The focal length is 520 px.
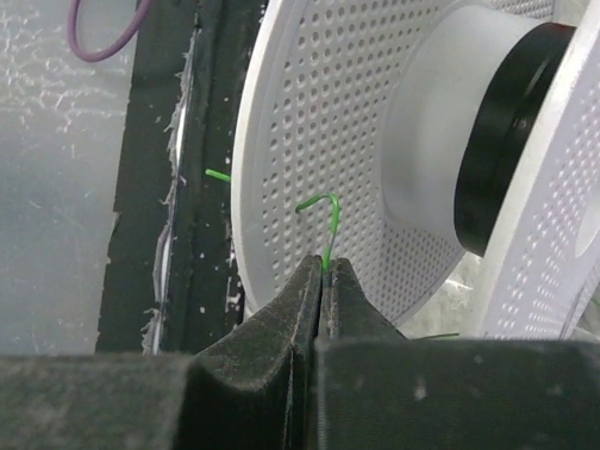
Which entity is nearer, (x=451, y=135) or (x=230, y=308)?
(x=451, y=135)

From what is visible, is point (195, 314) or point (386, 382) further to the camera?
point (195, 314)

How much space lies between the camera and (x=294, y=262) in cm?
15.7

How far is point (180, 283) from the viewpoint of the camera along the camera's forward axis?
1.340 ft

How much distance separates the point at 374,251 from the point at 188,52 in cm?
33.2

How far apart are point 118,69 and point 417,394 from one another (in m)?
0.493

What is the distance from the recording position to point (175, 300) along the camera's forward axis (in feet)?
1.333

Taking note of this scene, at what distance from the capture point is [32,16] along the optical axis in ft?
1.696

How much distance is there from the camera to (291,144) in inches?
5.29

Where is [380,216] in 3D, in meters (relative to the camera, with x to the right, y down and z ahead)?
(0.028, -0.003, 0.179)

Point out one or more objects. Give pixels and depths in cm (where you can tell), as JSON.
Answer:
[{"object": "green wire", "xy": [336, 211]}, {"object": "perforated white spool", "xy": [358, 101], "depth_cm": 14.7}]

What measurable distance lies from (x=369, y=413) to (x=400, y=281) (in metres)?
0.183

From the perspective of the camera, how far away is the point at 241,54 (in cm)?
44.0

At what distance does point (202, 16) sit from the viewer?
45.7 cm

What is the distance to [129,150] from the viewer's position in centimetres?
44.7

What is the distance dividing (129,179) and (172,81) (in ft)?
0.299

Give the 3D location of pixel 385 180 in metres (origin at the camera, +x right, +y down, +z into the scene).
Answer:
(0.029, -0.015, 0.170)

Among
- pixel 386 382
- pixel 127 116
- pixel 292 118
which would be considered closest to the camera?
pixel 386 382
